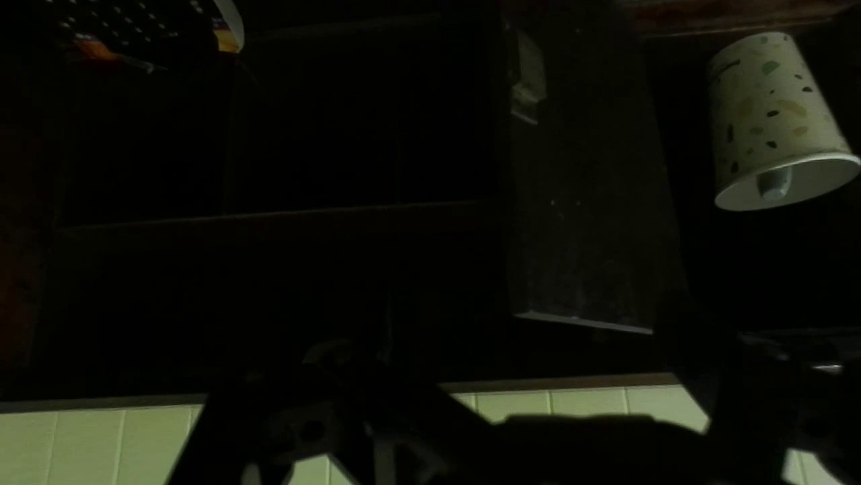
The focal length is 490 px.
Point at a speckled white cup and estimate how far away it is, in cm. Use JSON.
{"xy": [784, 159], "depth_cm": 31.6}
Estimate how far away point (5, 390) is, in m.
0.302
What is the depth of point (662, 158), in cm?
30.7
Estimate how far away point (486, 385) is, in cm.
28.6
